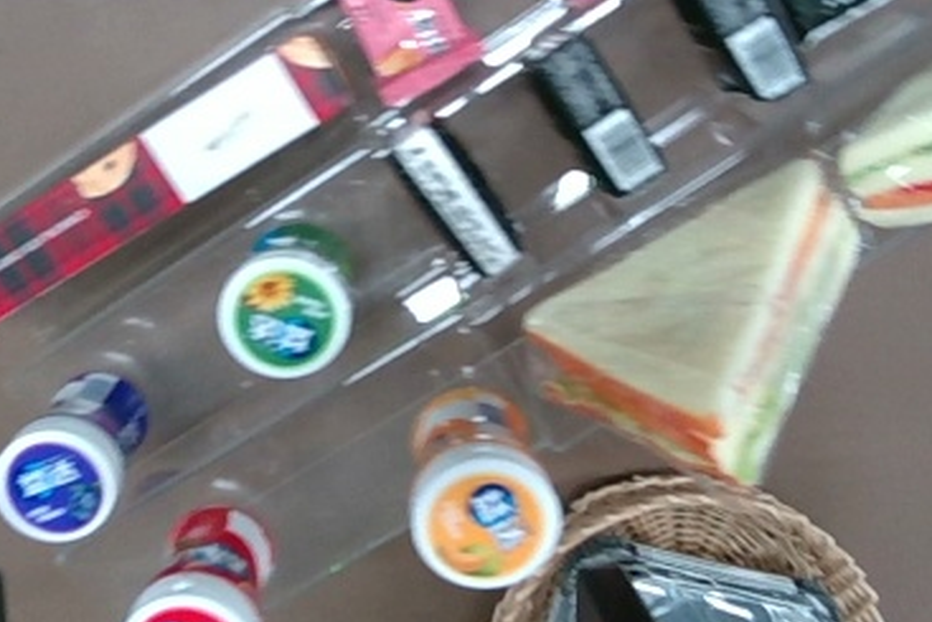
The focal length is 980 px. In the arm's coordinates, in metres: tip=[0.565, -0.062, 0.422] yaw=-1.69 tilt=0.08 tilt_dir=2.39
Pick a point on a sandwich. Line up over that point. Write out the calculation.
Sandwich: at (686, 344)
Where the gripper would land: (381, 199)
Gap right in the picture ≈ 0.117 m
Gap up in the picture ≈ -0.025 m
Picture right, in the arm's axes = (cos(yaw), sin(yaw)) = (cos(-1.69), sin(-1.69)) = (-0.119, -0.993)
Picture up, in the arm's axes = (-sin(yaw), cos(yaw)) = (0.993, -0.119)
Move = gap right × picture right + gap up × picture up = 0.117 × (-0.119, -0.993) + (-0.025) × (0.993, -0.119) = (-0.039, -0.113) m
Goal = tip + move = (0.565, -0.062) + (-0.039, -0.113) = (0.526, -0.175) m
Length of the move = √((-0.039)² + (-0.113)²) = 0.120 m
Already lined up (within 0.02 m)? 0.120 ≥ 0.02, so no
